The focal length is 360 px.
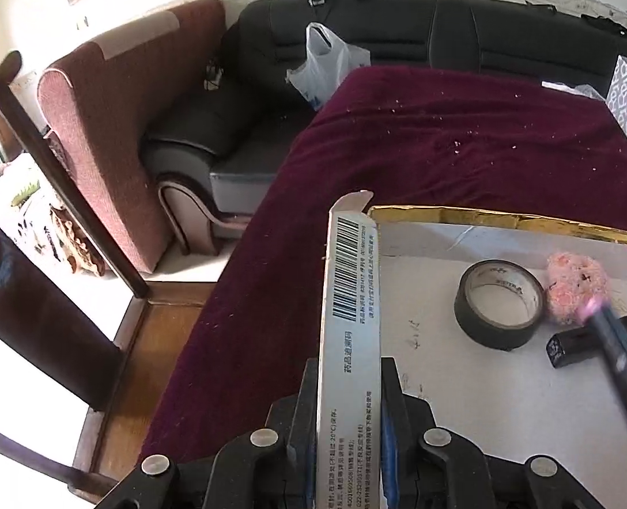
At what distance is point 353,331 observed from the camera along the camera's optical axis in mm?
98

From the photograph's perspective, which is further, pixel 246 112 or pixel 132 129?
pixel 246 112

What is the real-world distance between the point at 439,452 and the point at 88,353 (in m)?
0.53

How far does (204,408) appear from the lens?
17.3 cm

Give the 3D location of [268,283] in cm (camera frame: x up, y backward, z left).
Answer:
(-1.8, -22.9, 2.9)

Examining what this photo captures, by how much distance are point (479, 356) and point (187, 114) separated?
1208 millimetres

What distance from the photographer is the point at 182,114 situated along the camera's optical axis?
43.91 inches

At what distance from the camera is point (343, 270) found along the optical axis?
11.0 cm

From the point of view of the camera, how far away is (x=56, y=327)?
15.19 inches

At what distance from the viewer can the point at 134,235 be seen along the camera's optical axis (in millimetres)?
1186

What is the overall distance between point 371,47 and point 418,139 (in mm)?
1055

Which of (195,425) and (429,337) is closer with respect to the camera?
(195,425)

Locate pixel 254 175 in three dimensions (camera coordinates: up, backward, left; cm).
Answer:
(23.7, -103.7, 17.9)

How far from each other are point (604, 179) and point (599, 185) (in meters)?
0.02

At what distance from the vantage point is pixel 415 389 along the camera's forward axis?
171 millimetres

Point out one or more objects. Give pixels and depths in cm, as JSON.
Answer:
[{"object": "maroon cloth", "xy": [459, 145], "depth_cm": 34.4}, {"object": "long flat medicine carton", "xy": [350, 352], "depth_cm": 9.4}]

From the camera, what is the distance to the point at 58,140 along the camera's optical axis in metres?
0.88

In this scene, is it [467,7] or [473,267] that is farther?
[467,7]
